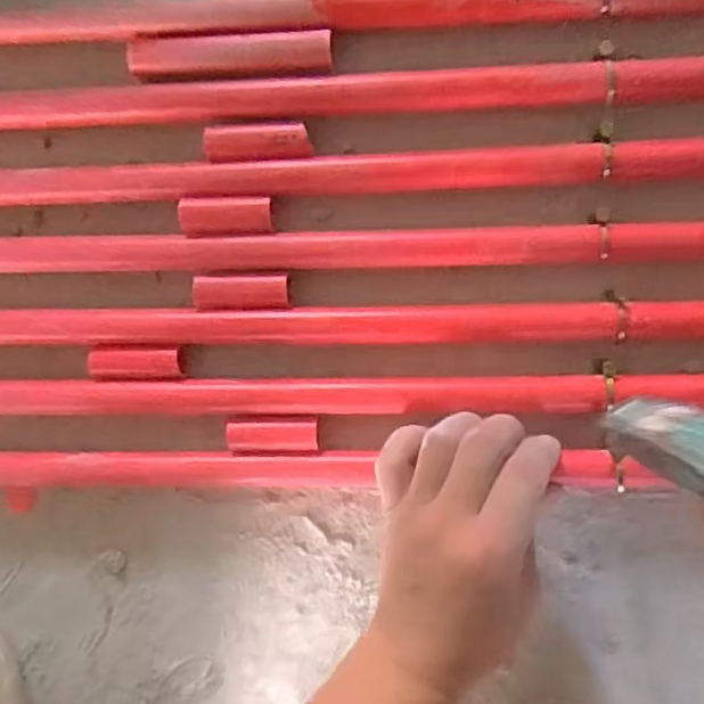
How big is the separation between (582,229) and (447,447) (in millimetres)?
138

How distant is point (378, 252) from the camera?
1.293 feet

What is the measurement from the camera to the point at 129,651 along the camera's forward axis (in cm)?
43.5

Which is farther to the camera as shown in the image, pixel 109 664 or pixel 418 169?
pixel 109 664

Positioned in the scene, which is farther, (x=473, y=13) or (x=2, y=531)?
(x=2, y=531)

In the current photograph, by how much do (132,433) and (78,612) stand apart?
0.376 ft

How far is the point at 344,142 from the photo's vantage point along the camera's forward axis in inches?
16.01

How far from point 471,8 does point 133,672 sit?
1.437 feet

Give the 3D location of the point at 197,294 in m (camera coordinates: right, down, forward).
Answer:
(-0.087, -0.033, 0.396)

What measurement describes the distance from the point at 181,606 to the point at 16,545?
0.367ft

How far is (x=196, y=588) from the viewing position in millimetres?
430

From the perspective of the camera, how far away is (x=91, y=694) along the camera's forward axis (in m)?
0.438

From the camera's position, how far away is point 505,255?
1.258 feet

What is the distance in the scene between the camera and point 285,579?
0.423 metres

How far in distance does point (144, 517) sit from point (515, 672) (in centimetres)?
24.2

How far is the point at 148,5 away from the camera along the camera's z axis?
40.0cm

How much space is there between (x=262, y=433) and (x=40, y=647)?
20.4 cm

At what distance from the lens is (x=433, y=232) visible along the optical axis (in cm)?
39.8

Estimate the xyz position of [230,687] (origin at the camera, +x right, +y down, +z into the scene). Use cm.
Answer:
(-7.5, 20.8, 43.4)

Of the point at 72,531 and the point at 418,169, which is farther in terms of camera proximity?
the point at 72,531

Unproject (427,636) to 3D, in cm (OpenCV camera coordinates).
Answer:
(3.7, 13.8, 34.0)
